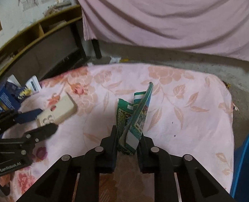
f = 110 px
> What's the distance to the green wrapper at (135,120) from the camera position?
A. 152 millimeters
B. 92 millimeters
B
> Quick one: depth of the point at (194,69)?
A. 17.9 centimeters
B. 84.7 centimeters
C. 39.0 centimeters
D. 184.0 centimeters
B
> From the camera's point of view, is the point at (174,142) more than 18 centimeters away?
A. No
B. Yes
A
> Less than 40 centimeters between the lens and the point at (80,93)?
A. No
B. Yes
B
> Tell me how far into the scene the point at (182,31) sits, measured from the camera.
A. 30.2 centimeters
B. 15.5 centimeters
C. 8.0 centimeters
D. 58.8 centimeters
D
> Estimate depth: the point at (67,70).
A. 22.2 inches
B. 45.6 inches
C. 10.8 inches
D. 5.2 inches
B
